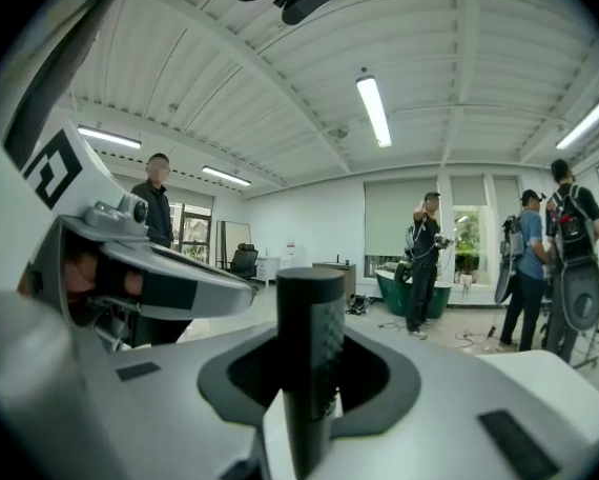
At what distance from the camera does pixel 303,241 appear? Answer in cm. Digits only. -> 388
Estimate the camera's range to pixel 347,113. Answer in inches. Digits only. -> 69
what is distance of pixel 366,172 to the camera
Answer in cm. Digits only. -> 308
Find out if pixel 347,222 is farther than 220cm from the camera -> yes
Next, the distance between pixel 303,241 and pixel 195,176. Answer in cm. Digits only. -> 343
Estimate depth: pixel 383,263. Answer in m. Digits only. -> 2.93
